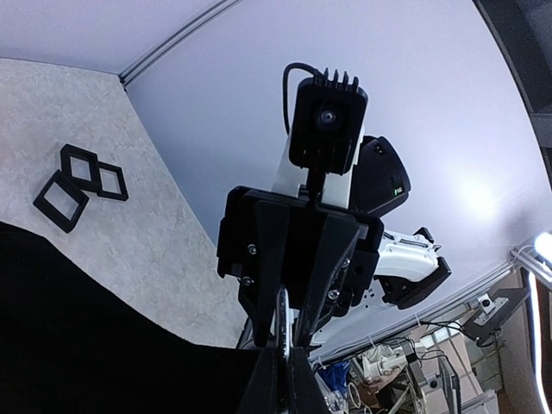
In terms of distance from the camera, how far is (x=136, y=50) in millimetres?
648

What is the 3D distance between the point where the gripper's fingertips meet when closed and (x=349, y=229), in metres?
0.086

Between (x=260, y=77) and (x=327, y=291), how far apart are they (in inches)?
26.45

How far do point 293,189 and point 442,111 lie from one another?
65.2 cm

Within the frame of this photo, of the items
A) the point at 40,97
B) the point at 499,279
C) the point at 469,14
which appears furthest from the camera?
the point at 499,279

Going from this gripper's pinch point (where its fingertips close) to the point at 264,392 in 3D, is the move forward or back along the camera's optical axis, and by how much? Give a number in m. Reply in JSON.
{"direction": "back", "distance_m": 0.028}

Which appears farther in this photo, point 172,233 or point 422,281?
point 172,233

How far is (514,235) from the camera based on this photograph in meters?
0.685

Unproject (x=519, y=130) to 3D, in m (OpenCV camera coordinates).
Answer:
(0.665, -0.200, 0.621)

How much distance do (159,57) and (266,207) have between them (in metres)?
0.753

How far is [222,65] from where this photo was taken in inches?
27.80

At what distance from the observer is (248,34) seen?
67.9 cm

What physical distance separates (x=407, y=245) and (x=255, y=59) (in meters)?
0.564

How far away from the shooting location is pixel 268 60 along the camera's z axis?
688 mm

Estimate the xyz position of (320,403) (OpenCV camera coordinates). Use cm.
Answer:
(1.1, 4.9, 6.2)

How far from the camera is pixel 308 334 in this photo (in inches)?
4.69

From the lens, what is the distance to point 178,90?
0.736m

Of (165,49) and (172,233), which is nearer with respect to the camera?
(172,233)

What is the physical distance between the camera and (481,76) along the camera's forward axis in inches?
24.03

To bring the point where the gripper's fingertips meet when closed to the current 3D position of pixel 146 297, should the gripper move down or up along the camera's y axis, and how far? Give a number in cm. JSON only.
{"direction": "down", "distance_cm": 9.9}

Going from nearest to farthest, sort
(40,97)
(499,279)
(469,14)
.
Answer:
(40,97), (469,14), (499,279)

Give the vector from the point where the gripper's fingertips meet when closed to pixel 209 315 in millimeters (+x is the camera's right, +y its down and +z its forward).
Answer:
(-134, 171, 481)

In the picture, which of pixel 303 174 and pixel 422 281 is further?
pixel 422 281

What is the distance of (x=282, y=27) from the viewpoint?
0.663 m

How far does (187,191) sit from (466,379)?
435.3cm

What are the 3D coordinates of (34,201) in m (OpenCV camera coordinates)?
(-0.325, -0.004, 0.320)

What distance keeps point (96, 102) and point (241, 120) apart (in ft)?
1.159
